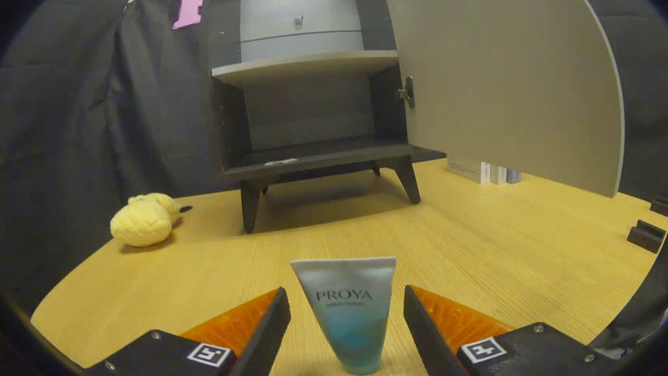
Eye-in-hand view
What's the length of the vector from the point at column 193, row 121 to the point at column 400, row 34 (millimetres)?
~674 mm
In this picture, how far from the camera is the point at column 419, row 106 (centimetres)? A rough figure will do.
It's roughly 38 cm from the lens.
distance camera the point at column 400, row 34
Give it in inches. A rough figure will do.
Around 14 in.
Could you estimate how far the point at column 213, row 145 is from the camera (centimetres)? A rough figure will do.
About 38 cm from the camera.
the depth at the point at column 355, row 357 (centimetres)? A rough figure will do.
Looks like 13 cm.
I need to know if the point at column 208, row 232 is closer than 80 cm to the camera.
Yes.
